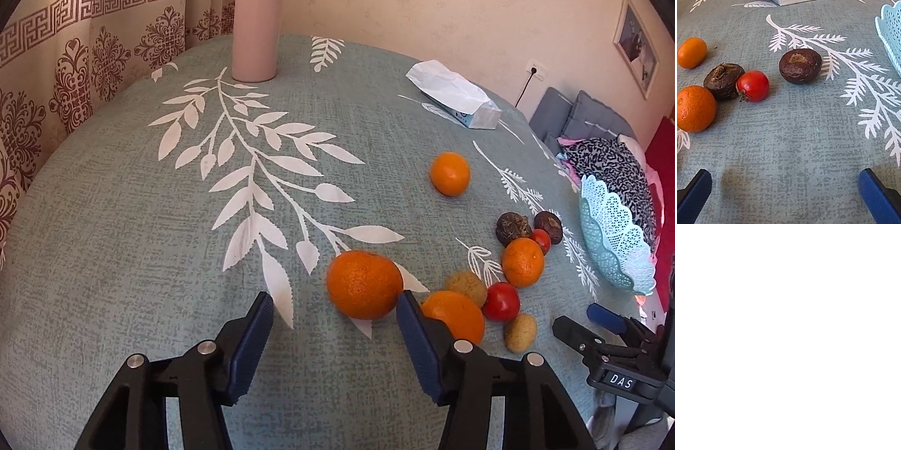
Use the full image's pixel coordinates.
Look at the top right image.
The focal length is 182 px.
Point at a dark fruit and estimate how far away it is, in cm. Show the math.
Location: (800, 65)
Edge pixels: (778, 66), (821, 66)
Size in pixels = 821 - 778 = 43 px
Real size ≈ 3.8 cm
Distance from the camera = focal length * real size / size in pixels = 182 * 3.8 / 43 = 16.1 cm
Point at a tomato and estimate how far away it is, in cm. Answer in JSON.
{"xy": [753, 85], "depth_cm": 14.5}
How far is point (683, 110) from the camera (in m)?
0.126
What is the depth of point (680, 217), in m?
0.066
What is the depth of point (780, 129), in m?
0.139
